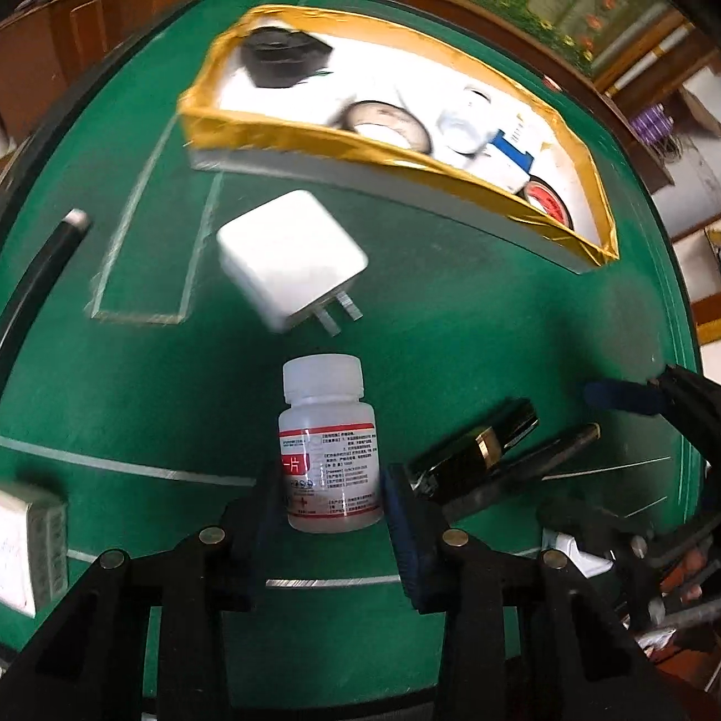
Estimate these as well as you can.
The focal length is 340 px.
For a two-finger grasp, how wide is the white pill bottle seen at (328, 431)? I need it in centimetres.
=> 3.2
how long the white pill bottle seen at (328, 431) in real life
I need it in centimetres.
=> 5.8
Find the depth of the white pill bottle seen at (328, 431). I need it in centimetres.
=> 10.8
